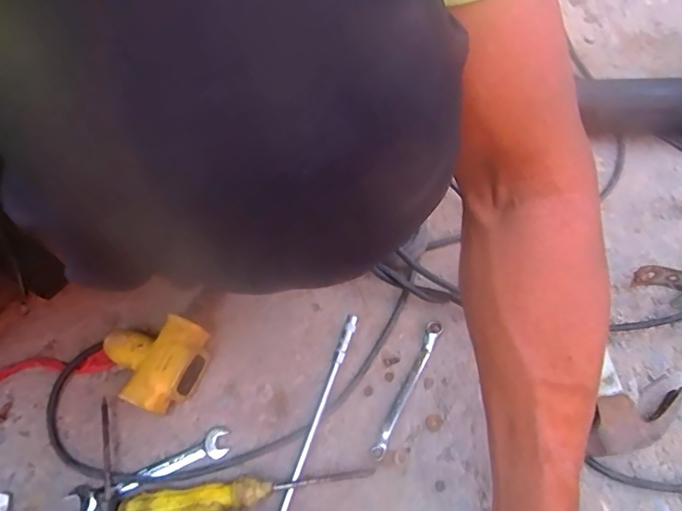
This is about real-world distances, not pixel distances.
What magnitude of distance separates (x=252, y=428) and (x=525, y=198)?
0.320 meters

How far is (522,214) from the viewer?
0.846 ft

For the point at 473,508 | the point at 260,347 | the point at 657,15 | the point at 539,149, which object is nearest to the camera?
the point at 539,149

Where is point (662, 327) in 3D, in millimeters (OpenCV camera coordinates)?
(316, 71, 462)

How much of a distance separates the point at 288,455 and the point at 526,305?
0.267 metres

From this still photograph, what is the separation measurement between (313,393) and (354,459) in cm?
7.0

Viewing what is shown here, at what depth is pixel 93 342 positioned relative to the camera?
49.5 centimetres

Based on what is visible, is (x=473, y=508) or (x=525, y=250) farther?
(x=473, y=508)

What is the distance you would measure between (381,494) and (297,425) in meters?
0.095

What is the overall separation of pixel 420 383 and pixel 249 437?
6.38 inches

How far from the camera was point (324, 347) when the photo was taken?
478 mm

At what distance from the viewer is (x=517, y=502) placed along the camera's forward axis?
0.284 meters

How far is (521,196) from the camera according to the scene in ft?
0.835

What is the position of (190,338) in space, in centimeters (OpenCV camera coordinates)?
(-13.3, 7.4, 44.6)

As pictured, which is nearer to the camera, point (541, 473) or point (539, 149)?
point (539, 149)

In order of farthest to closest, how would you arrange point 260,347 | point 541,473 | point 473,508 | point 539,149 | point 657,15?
point 657,15 > point 260,347 > point 473,508 > point 541,473 > point 539,149

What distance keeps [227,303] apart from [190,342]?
2.50 inches

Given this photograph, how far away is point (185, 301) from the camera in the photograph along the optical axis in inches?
18.91

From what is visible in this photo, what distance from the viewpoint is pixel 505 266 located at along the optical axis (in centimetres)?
26.9

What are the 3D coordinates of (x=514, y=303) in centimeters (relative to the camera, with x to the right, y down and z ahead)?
(9.7, 2.7, 26.6)

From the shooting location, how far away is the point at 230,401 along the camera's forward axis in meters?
0.457

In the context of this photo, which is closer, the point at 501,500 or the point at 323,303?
the point at 501,500

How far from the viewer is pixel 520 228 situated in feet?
0.855
